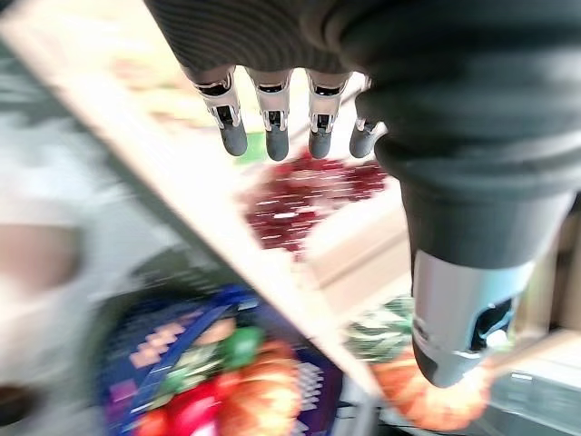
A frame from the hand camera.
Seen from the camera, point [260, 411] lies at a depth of 22.2in.
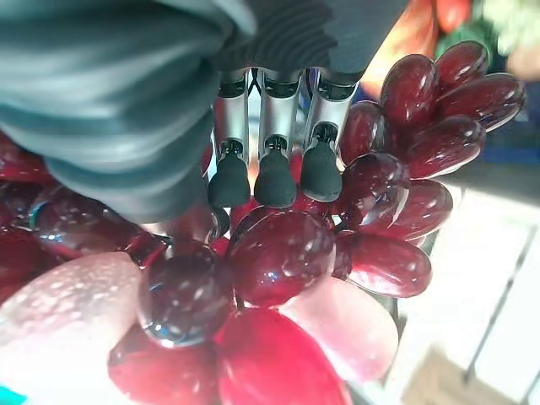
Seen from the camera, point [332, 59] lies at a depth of 2.8in.
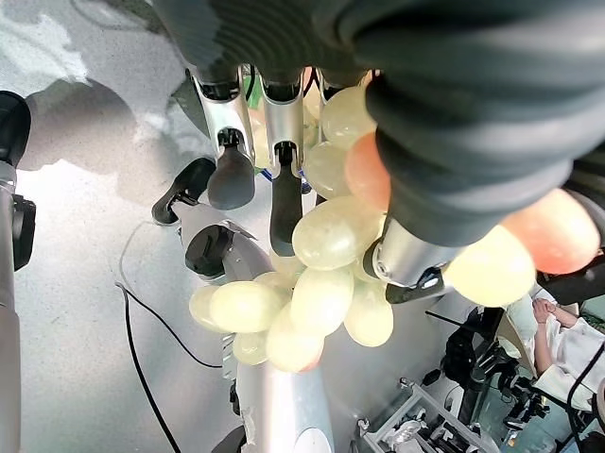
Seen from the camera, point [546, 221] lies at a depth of 3.6in.
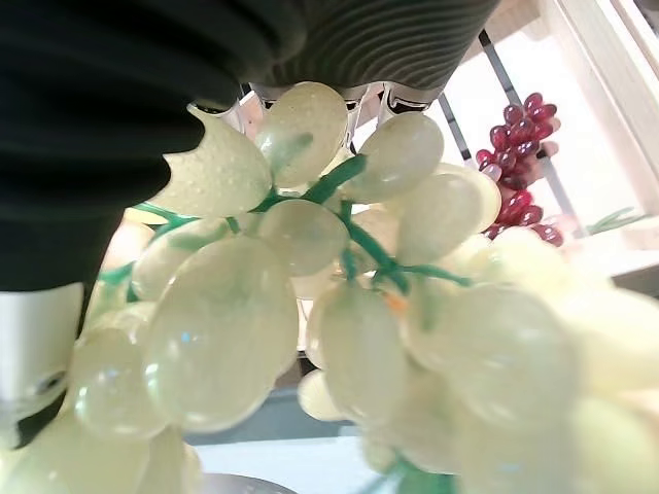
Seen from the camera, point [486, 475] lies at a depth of 3.3in.
